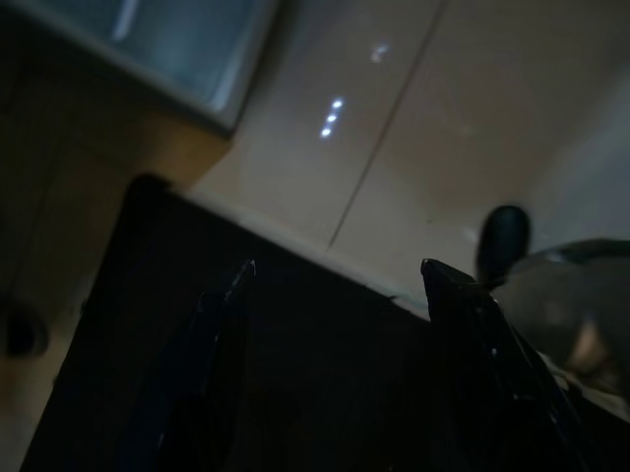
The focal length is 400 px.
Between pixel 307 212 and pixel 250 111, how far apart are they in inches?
8.00

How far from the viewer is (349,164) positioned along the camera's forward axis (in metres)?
0.671

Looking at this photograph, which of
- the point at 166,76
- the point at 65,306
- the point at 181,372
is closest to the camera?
the point at 181,372

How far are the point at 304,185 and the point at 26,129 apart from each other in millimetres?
665

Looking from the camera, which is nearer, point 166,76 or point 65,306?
point 166,76

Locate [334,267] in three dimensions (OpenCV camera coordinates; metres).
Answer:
(0.027, 0.058, 0.672)

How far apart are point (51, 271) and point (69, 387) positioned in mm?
240

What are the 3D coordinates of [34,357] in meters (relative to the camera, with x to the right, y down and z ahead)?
(-0.585, 0.258, 0.823)

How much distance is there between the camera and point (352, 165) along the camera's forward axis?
0.670m

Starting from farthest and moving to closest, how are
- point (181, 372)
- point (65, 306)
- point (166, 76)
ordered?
point (65, 306) → point (166, 76) → point (181, 372)

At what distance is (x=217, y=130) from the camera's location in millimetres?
647

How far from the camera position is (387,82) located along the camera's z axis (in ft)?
2.152

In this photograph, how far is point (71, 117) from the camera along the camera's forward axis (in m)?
0.859

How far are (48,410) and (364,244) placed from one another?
73.1 centimetres

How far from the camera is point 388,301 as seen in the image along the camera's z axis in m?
0.654

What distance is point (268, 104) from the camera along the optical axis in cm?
68.9

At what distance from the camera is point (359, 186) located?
670 mm

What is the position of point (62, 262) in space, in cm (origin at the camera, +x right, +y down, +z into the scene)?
(-53.3, 6.1, 83.1)

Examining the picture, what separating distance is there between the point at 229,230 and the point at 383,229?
10.42 inches

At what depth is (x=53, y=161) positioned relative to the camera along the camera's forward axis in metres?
0.861

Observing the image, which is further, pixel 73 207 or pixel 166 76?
pixel 73 207

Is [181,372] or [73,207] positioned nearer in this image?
[181,372]

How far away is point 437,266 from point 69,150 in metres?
0.951
